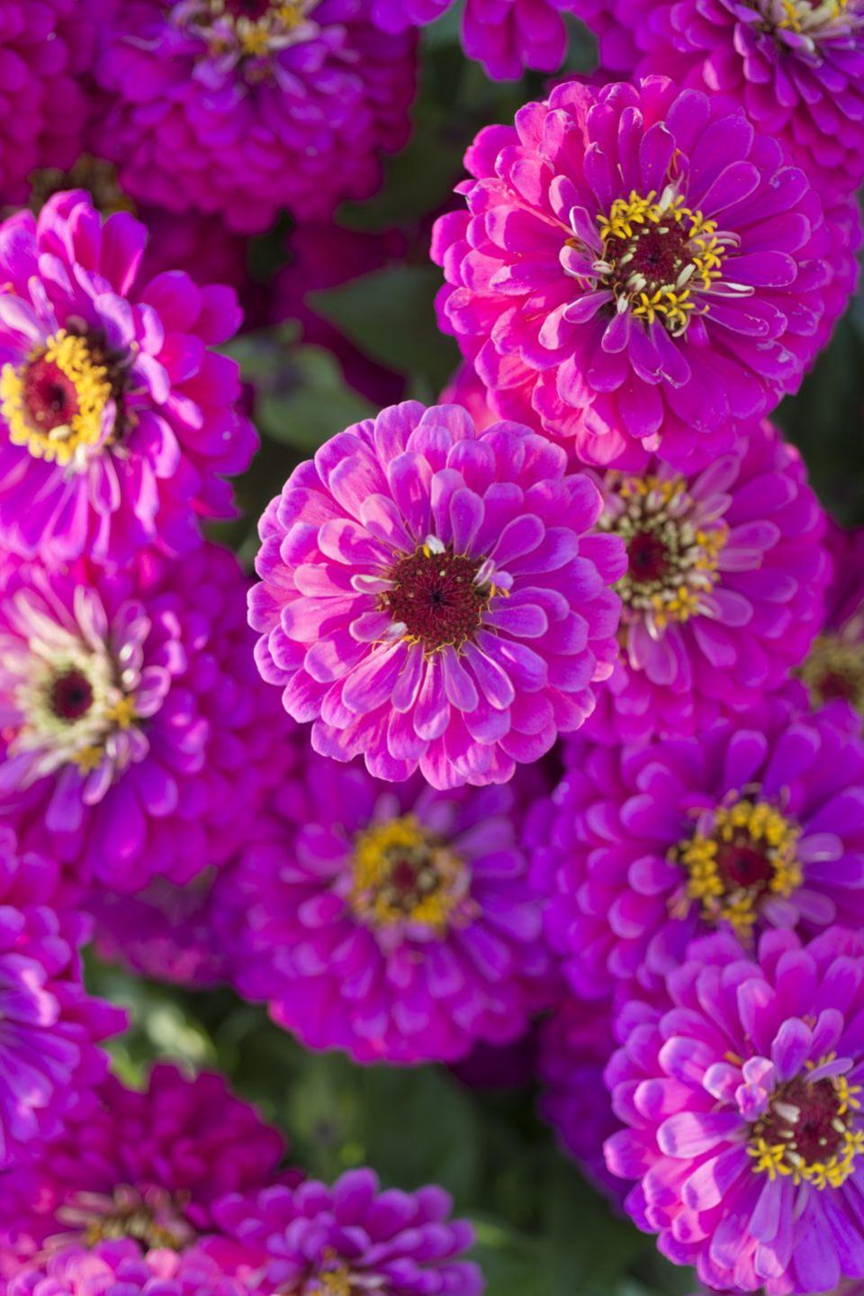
How wide does the flower center disc near 740,864 measure?
Answer:
about 2.3cm
How wide does the dark red flower center near 436,598 measure?
Answer:
about 1.8cm
How much jaw opening does the ruffled petal cluster near 639,271 require?
Answer:
about 6.9cm
Estimate how far from the lens the ruffled petal cluster near 639,271 is.
Answer:
about 34.5cm
